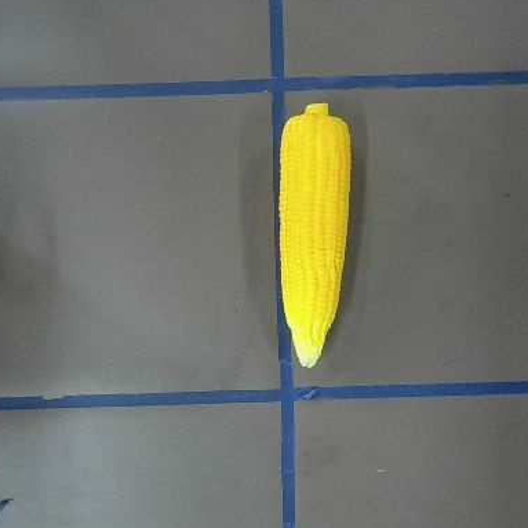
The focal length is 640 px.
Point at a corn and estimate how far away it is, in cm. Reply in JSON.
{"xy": [315, 145], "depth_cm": 44.3}
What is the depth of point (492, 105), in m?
0.49
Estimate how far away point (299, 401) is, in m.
0.50
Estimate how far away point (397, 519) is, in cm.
50.5
